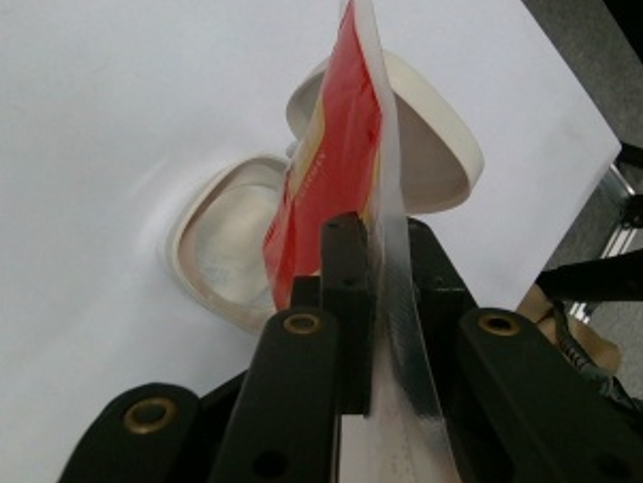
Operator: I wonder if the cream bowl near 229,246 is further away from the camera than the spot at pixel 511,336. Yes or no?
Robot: yes
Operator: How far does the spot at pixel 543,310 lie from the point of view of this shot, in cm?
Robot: It's roughly 48.4 cm from the lens.
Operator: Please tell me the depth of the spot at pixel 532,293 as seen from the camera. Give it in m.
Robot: That's 0.503 m.
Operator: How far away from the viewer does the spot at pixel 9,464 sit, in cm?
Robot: The spot at pixel 9,464 sits about 25.9 cm away.
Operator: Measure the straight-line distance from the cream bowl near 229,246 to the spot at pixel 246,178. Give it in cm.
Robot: Approximately 9.4 cm.
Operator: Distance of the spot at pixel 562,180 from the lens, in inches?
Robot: Maybe 16.4 in.
